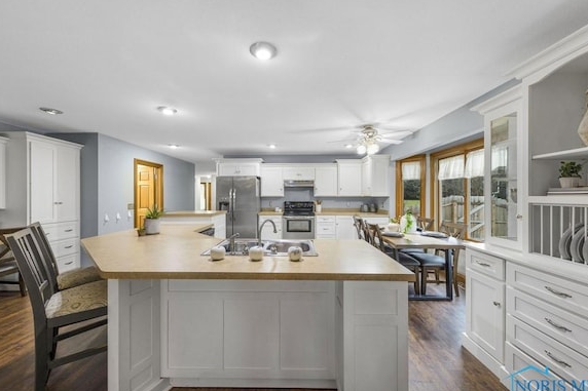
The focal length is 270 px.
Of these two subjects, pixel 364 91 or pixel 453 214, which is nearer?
pixel 364 91

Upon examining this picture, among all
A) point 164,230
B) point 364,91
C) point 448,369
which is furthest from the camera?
point 164,230

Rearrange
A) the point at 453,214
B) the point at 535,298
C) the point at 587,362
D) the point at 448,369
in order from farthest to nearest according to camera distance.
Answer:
the point at 453,214, the point at 448,369, the point at 535,298, the point at 587,362

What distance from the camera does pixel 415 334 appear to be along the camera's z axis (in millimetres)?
2545

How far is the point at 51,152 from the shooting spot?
377cm

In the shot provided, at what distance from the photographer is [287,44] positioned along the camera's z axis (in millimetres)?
1776

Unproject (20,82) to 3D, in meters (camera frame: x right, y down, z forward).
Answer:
(-2.45, -1.01, 2.35)

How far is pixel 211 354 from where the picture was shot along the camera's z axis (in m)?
1.76

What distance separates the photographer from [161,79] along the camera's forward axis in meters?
2.29

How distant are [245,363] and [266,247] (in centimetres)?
81

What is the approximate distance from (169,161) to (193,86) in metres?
4.79

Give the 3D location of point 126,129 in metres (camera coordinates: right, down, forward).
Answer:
(-2.57, -1.01, 4.04)

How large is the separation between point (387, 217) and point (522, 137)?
391 cm

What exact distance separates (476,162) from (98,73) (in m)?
4.45

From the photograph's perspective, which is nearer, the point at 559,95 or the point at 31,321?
the point at 559,95

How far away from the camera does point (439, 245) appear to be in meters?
2.94

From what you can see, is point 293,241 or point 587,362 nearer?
point 587,362

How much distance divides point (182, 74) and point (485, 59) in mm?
2345

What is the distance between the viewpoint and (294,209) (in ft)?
20.0

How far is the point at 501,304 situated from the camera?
6.24 feet

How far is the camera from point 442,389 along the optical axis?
1828 millimetres

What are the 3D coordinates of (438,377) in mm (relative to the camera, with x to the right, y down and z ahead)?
(1047, 1324, 1950)

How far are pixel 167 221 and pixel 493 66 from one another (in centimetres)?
465
